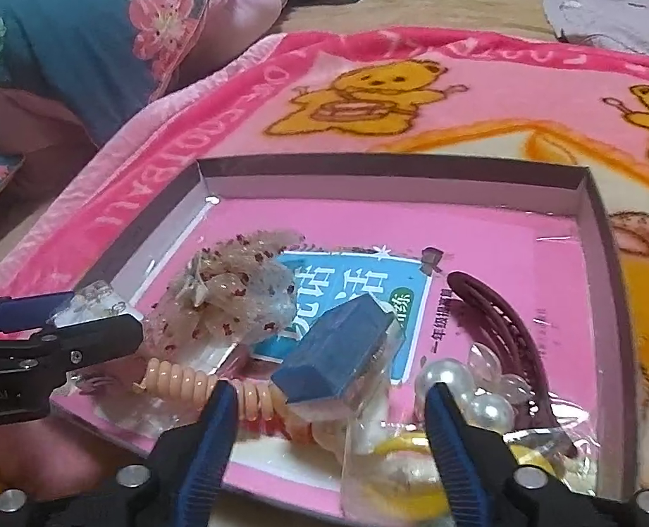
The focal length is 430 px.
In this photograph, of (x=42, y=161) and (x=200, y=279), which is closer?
(x=200, y=279)

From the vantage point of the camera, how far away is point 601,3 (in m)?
0.740

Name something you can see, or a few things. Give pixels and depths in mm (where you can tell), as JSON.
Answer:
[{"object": "blue printed card", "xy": [335, 288], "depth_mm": 247}, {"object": "coiled peach hair tie", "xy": [201, 387]}, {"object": "small blue box", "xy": [339, 351], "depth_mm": 144}, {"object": "dark red hair clip", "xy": [504, 327], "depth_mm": 175}, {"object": "floral quilt", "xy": [67, 27], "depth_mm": 401}]

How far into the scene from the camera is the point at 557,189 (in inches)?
9.94

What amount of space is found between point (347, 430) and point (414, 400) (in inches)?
1.75

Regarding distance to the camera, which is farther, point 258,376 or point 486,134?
point 486,134

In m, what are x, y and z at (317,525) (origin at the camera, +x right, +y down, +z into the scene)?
(-0.003, 0.106, 0.152)

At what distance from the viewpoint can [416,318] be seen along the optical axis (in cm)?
22.0

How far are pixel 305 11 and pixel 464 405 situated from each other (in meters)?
1.169

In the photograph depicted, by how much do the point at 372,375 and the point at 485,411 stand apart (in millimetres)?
45

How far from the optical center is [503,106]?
1.274ft

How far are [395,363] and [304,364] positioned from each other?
0.249 ft

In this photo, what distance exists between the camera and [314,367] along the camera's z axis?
0.138 meters

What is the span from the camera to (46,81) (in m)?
0.410

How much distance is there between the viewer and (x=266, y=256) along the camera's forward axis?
21.9 cm

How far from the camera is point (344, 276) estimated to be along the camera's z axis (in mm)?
253

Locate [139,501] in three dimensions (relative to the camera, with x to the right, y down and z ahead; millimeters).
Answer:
(-36, 45, 68)

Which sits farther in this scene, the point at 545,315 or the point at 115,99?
the point at 115,99
